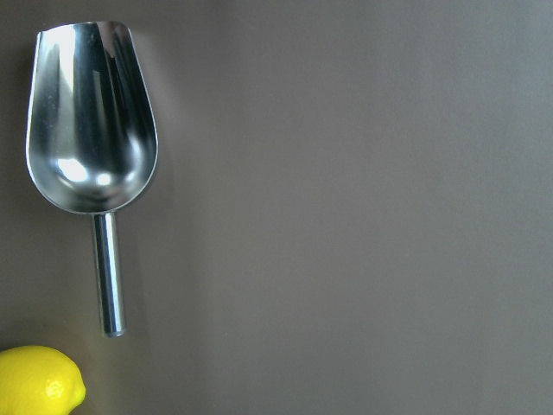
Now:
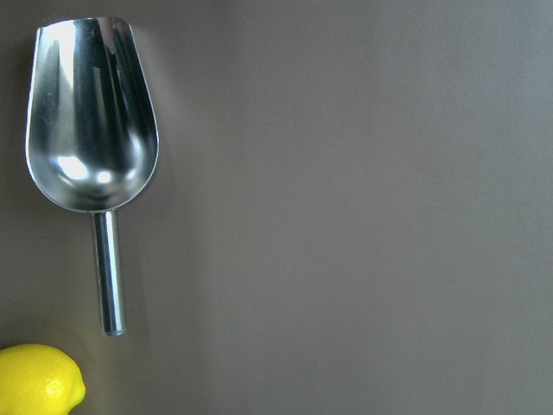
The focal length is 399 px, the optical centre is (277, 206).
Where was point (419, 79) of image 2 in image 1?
[416, 81]
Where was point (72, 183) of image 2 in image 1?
[72, 185]
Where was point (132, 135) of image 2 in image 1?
[132, 137]
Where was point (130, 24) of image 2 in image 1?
[130, 28]
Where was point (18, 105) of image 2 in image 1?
[19, 109]
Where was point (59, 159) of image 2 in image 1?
[59, 161]
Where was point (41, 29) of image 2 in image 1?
[42, 33]
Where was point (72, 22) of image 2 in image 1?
[72, 27]
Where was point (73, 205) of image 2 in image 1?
[72, 207]
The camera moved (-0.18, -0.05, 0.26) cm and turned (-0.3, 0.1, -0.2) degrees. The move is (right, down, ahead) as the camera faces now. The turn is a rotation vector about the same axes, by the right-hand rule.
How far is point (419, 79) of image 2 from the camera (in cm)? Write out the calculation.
Same point in image 1: (416, 81)
Lens distortion: small
Corrected for the turn = (416, 81) rotated by (0.3, -0.1, 0.2) degrees = (416, 79)
Shift in x = 416 − 419 = -3 px, too small to triangulate
Depth by eye ≈ 32.0 cm
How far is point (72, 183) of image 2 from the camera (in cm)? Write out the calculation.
Same point in image 1: (72, 185)
Lens distortion: small
Corrected for the turn = (72, 185) rotated by (0.3, -0.1, 0.2) degrees = (71, 182)
Shift in x = 71 − 72 = -1 px, too small to triangulate
Depth by eye ≈ 30.0 cm
